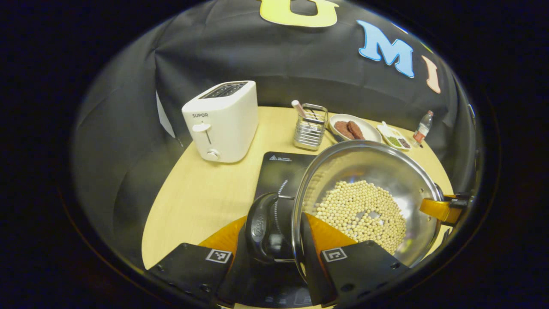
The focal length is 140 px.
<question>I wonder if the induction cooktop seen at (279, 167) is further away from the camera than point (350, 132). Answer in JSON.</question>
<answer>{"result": false}</answer>
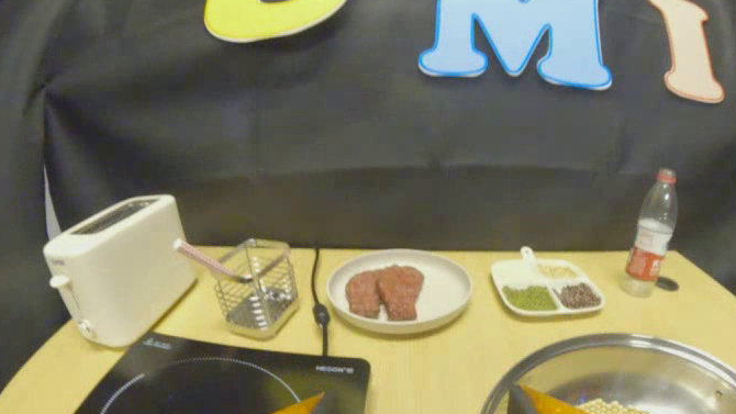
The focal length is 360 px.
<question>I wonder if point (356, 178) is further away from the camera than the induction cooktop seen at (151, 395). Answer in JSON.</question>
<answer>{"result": true}</answer>
